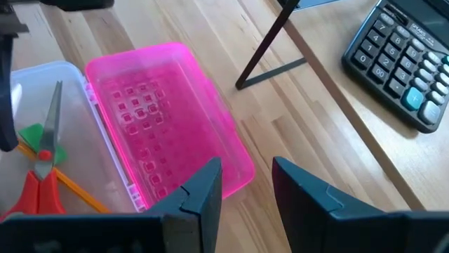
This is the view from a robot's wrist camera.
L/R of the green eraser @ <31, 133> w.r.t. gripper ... Left.
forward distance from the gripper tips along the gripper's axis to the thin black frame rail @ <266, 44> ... 7.5 inches.
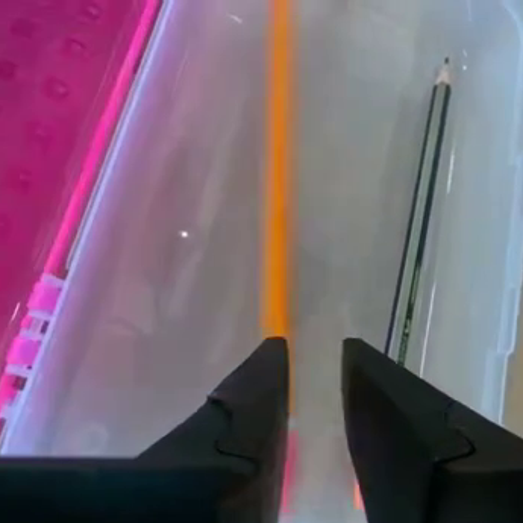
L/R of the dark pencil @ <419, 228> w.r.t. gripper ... Right.
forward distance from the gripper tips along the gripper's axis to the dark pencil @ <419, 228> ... 3.7 inches.
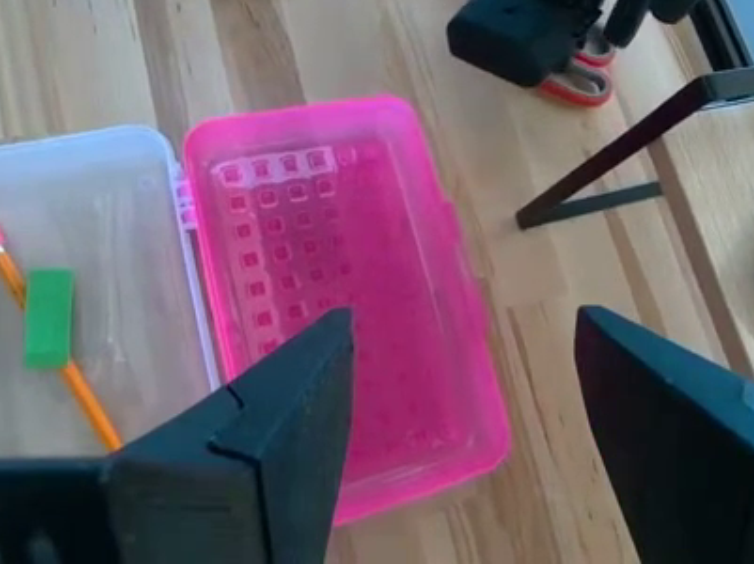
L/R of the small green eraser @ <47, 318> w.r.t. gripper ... Left.
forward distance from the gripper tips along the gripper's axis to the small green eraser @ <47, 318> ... 6.5 inches.
